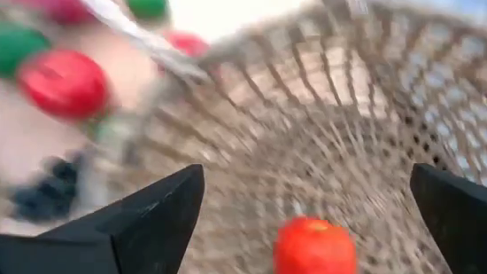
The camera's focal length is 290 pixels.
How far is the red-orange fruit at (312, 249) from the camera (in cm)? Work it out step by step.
Physical span: about 6.6 cm
Edge pixels: (274, 249), (355, 249)
Span in the image = 355 - 274 = 81 px
Distance = focal length * physical span / span in the image = 290 * 6.6 / 81 = 23.6 cm
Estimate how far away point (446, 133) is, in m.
0.33
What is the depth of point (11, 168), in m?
0.32
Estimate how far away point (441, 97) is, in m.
0.29
